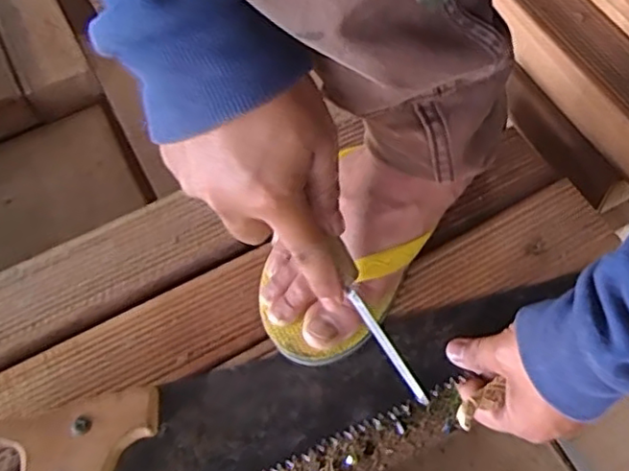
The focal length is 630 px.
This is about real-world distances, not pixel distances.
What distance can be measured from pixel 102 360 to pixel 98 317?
3.5 cm

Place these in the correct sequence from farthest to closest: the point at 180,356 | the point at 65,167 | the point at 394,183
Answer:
1. the point at 65,167
2. the point at 180,356
3. the point at 394,183

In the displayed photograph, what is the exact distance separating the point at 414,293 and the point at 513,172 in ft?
0.447

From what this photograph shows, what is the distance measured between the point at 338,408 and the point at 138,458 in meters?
0.125

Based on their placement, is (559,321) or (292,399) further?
(292,399)

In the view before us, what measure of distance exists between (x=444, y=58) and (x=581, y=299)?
144mm

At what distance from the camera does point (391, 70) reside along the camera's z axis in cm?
31.3

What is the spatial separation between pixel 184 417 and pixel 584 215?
31.5 cm

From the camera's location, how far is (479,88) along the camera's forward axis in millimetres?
368

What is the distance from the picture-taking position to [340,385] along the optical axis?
0.416 meters

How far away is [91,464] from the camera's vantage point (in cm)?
39.9

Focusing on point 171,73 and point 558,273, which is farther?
point 558,273

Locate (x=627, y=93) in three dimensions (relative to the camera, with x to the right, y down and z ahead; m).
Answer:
(0.251, -0.114, 0.484)

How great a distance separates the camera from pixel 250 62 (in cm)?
31.2

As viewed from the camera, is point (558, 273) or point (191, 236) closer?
point (558, 273)

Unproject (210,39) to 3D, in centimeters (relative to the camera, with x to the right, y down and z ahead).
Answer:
(-4.3, -8.6, 30.5)

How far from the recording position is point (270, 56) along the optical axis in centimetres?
31.4

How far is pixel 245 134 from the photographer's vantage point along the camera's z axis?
321mm

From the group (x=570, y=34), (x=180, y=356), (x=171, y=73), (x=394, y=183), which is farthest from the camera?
(x=570, y=34)

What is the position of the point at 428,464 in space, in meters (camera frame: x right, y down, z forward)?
(0.098, 0.197, 0.522)

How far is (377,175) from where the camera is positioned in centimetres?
41.4

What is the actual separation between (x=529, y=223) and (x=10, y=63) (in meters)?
0.610

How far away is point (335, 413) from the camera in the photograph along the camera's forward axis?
1.333ft
